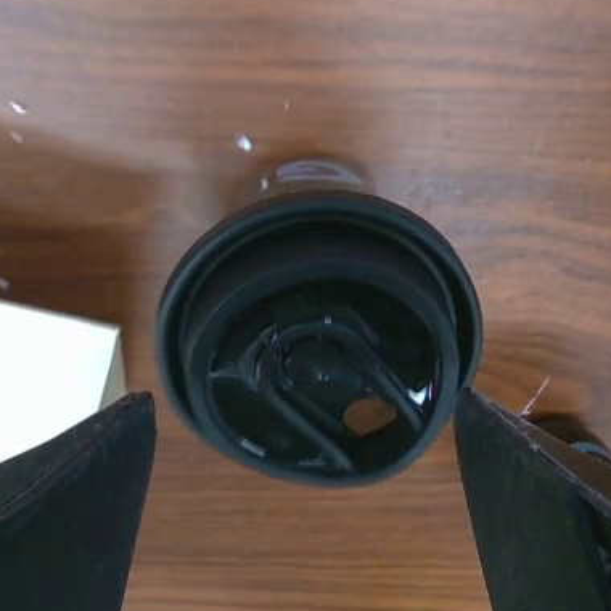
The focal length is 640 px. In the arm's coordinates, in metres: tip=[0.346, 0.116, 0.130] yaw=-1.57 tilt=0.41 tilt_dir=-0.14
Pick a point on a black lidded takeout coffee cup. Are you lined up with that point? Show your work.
Black lidded takeout coffee cup: pixel (320, 335)
Where the gripper would land: (299, 363)
Error right in the image ≈ 0.005 m
Error up in the image ≈ 0.008 m
Image right, in the arm's axes = (cos(yaw), sin(yaw)) = (cos(-1.57), sin(-1.57)) = (0.001, -1.000)
Image up, in the arm's axes = (-sin(yaw), cos(yaw)) = (1.000, 0.001)
Move = error right * image right + error up * image up = 0.005 * (0.001, -1.000) + 0.008 * (1.000, 0.001) = (0.008, -0.005) m
New position = tip + move = (0.346, 0.116) + (0.008, -0.005) = (0.354, 0.111) m
Distance to move = sqrt(0.008^2 + (-0.005)^2) = 0.009 m
Lined up (within 0.02 m)? 0.009 < 0.02, so yes
